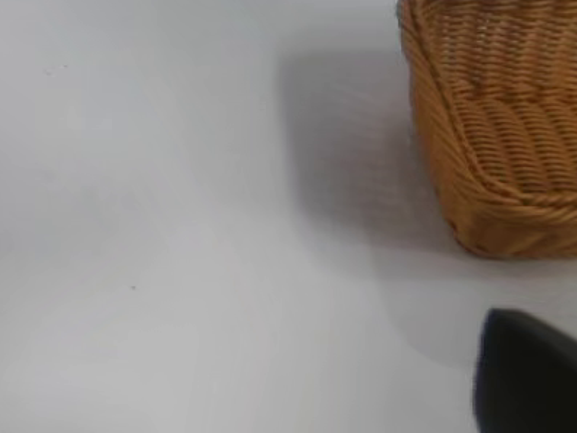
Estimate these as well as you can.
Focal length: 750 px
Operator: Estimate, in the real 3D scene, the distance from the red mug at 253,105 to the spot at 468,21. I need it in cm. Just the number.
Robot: red mug not visible
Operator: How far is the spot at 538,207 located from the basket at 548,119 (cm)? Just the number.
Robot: 17.4
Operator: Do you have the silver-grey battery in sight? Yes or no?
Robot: no
